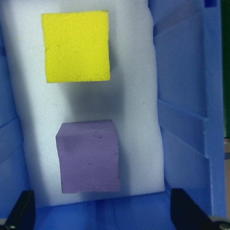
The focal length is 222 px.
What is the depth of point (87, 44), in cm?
19.5
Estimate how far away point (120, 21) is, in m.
0.249
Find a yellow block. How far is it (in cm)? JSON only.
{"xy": [76, 47], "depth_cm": 19.6}
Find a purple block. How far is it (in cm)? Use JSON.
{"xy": [89, 156], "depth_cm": 21.5}
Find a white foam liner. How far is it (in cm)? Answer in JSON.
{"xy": [140, 144], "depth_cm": 27.5}
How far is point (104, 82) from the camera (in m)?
0.264
